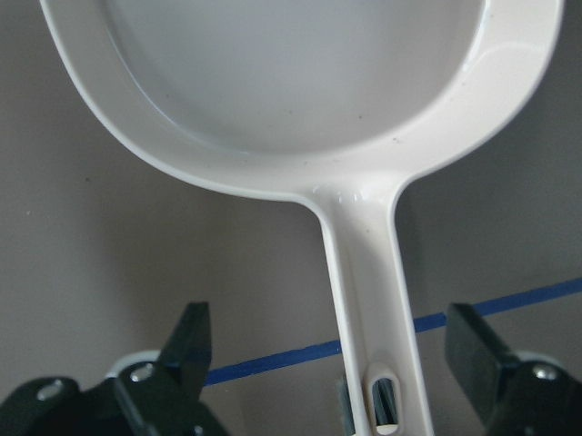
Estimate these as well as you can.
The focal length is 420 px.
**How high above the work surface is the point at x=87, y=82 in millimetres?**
32 millimeters.

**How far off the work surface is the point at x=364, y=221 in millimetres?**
58 millimeters.

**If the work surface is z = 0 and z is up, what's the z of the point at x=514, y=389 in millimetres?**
149 millimeters.

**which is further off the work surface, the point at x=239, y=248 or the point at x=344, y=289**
The point at x=344, y=289.

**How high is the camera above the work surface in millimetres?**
233 millimeters.

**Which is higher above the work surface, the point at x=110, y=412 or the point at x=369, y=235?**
The point at x=110, y=412.

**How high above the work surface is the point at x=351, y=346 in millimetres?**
72 millimeters.

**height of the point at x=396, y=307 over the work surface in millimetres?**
73 millimeters.

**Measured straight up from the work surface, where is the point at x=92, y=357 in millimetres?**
0 millimeters.

